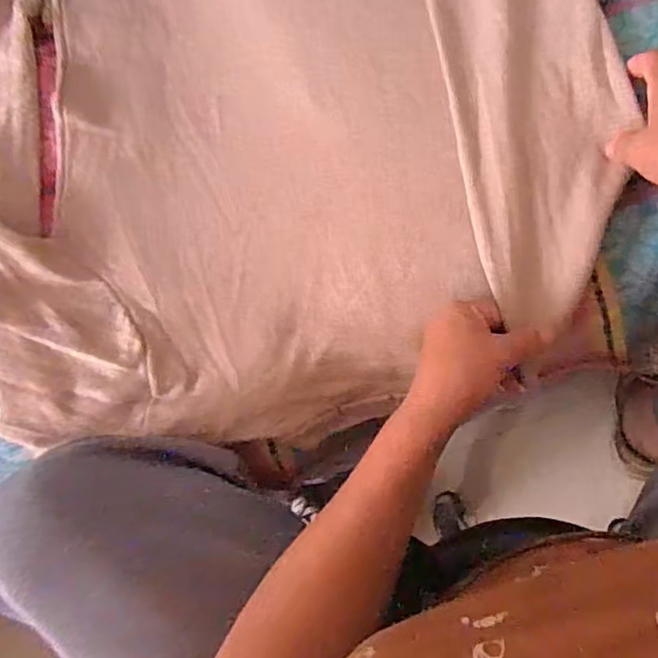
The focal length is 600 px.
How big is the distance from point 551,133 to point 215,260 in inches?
11.66

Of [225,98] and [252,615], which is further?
[225,98]

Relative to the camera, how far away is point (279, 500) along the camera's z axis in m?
0.525

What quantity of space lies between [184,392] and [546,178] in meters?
0.342

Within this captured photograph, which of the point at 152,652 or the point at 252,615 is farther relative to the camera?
the point at 152,652

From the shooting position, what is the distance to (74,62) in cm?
58.9

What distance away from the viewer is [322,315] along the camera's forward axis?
0.509 m

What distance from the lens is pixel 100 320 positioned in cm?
52.3

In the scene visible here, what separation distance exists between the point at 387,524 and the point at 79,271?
320 mm

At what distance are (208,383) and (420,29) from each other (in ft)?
1.129

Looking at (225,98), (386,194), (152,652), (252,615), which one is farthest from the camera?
(225,98)

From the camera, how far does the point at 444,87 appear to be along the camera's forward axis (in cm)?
49.1

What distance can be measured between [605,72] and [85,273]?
45.0 cm

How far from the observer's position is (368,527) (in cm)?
38.6

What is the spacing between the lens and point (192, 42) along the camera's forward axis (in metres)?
0.568

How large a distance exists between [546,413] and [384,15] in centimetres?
54.0

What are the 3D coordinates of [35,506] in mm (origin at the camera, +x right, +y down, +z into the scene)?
(-177, 112, 421)

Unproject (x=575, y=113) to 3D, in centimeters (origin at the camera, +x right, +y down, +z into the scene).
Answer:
(20.5, -17.8, 46.6)

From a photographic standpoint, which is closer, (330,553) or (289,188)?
(330,553)

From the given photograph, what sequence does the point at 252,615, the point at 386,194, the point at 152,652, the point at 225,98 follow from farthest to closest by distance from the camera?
the point at 225,98 > the point at 386,194 > the point at 152,652 > the point at 252,615

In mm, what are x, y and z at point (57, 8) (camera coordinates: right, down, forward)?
(-232, -287, 607)

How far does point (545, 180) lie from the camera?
46.7 cm

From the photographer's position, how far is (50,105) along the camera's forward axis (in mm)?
581
